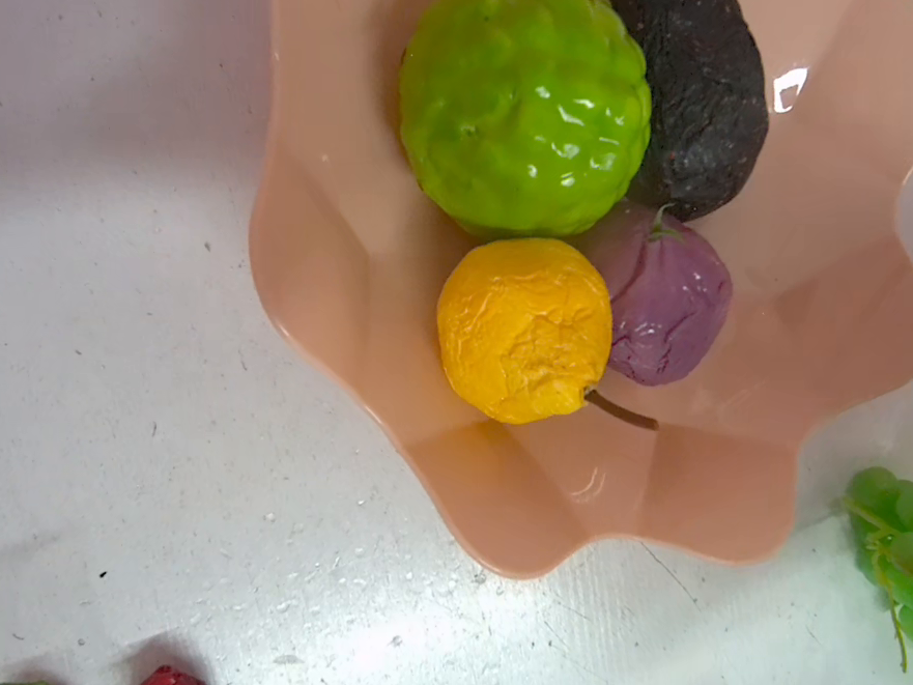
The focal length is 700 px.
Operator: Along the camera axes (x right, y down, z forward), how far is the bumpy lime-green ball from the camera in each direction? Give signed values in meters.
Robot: (0.013, -0.077, 0.185)
